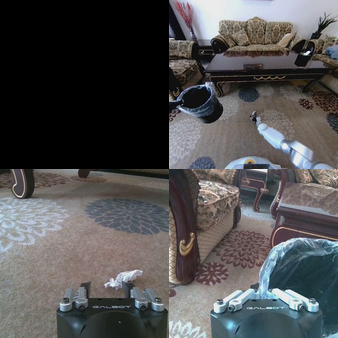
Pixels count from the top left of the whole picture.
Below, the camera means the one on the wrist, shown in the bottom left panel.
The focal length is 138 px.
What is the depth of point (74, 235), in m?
0.39
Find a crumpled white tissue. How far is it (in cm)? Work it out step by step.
Pixel: (123, 277)
Opposite edges: (109, 287), (138, 270)
Size in pixels = √((138 - 109)² + (287 - 270)²) = 34 px
True size ≈ 6.4 cm
Depth = focal length × true size / size in pixels = 138 × 6.4 / 34 = 26.0 cm
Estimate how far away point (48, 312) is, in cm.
20.5
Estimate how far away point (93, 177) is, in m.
1.18
